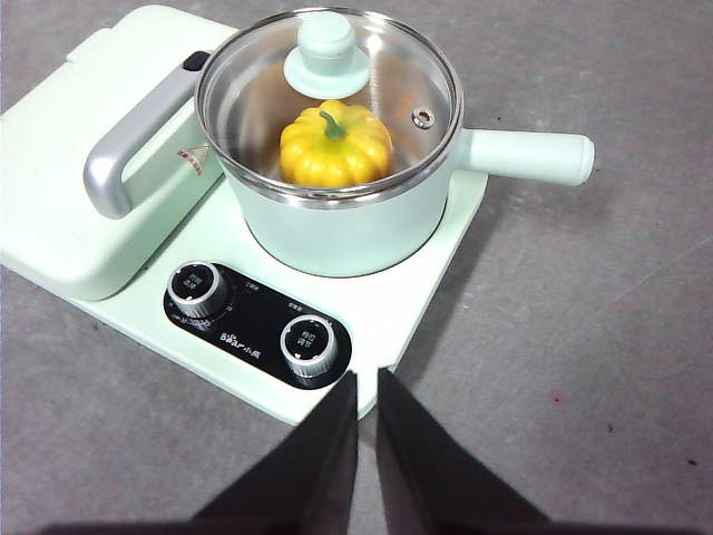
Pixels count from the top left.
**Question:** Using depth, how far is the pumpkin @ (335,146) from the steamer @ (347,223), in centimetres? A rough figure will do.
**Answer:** Approx. 7 cm

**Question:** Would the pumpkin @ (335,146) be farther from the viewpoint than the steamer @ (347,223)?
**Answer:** Yes

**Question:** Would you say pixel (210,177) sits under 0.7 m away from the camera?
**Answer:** Yes

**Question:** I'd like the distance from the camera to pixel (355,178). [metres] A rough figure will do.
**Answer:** Approx. 0.33 m

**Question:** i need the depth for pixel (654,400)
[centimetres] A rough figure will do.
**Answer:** Approx. 35 cm

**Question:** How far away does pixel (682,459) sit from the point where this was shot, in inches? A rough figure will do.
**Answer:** Approx. 13 in

